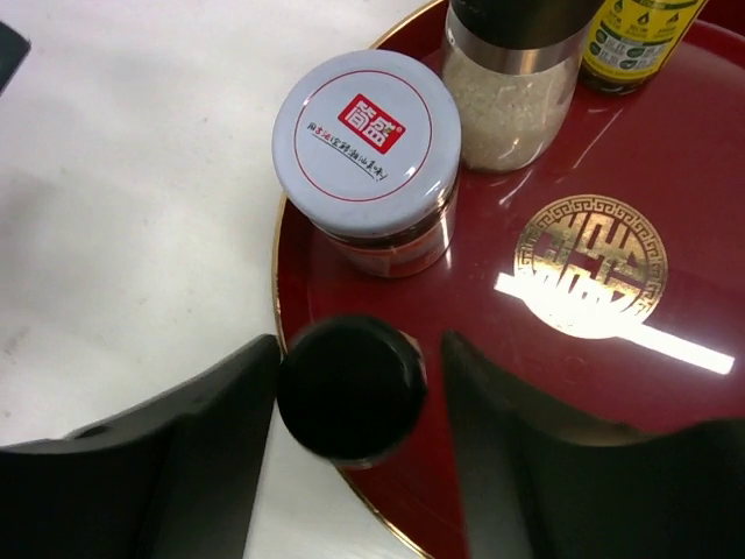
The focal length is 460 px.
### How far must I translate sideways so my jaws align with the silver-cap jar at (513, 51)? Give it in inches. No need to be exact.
Right: 2 inches

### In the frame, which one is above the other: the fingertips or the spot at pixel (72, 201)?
The spot at pixel (72, 201)

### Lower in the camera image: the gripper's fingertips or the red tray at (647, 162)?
The gripper's fingertips

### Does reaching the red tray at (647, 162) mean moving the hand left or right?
Right

